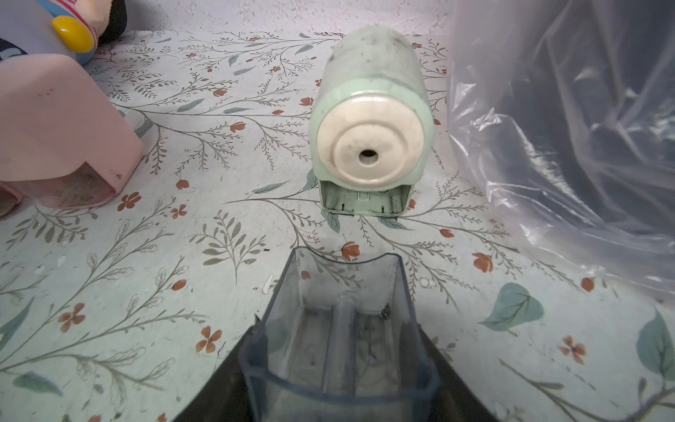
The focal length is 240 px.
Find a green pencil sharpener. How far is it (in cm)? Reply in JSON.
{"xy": [371, 122], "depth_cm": 9.4}
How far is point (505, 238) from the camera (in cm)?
14.9
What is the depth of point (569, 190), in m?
0.114
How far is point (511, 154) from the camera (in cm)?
13.0
